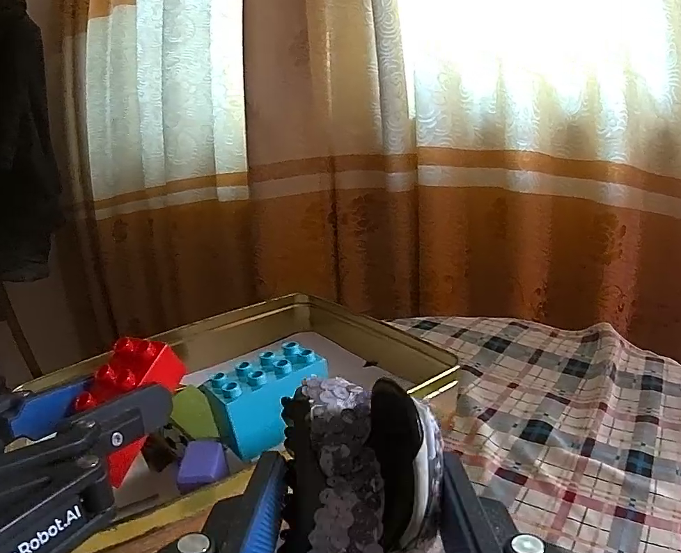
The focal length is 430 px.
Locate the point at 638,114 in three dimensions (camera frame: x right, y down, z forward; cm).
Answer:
(44.1, -27.2, 50.4)

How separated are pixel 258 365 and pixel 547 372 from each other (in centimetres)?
25.3

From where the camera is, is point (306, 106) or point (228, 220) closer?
point (306, 106)

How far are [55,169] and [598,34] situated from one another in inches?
58.79

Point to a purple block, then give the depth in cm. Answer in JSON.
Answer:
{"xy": [202, 465], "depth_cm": 18.1}

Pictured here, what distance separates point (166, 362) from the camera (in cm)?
16.9

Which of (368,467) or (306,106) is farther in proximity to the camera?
(306,106)

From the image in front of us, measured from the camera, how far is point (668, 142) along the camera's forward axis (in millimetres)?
513

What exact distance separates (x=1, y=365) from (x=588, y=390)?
1.706 m

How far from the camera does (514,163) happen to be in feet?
1.972

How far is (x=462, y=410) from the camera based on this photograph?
0.981 feet

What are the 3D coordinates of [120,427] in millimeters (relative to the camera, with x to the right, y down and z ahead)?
(-78, 49, 128)

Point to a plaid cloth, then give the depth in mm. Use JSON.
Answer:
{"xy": [631, 465], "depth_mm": 213}

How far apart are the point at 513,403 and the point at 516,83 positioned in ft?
1.659

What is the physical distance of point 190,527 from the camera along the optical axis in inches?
6.09

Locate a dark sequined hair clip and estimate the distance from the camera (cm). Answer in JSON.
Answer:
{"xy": [352, 486], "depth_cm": 9.9}

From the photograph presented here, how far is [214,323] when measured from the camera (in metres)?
0.360

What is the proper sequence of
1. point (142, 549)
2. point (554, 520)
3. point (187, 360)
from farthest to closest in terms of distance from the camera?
point (187, 360) → point (554, 520) → point (142, 549)

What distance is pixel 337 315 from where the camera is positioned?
0.378m

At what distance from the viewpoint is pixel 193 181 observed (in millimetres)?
1019
